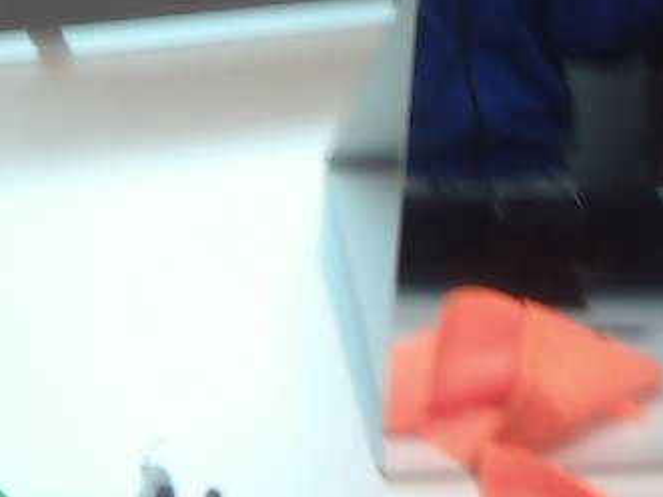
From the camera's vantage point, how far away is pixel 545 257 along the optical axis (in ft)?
1.224

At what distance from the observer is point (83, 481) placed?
390mm

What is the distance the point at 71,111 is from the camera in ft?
1.902

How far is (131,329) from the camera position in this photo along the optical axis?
452 millimetres

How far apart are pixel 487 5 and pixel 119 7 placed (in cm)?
36.4

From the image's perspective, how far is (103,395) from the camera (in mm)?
422

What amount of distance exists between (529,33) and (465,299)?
109 mm

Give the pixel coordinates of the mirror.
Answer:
(615, 181)

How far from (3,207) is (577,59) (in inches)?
12.94

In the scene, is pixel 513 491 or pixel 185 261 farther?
pixel 185 261

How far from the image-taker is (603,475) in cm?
42.0

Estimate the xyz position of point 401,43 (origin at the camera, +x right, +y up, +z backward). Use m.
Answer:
(0.026, 0.077, -0.336)

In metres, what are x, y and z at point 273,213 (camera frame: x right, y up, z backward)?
(-0.034, 0.020, -0.524)

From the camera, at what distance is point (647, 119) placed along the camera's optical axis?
13.92 inches

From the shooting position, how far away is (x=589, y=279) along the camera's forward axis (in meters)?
0.382

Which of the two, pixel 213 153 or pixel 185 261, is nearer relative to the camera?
pixel 185 261

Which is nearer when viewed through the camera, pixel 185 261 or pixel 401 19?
pixel 401 19

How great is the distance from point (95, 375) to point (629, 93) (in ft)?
0.872
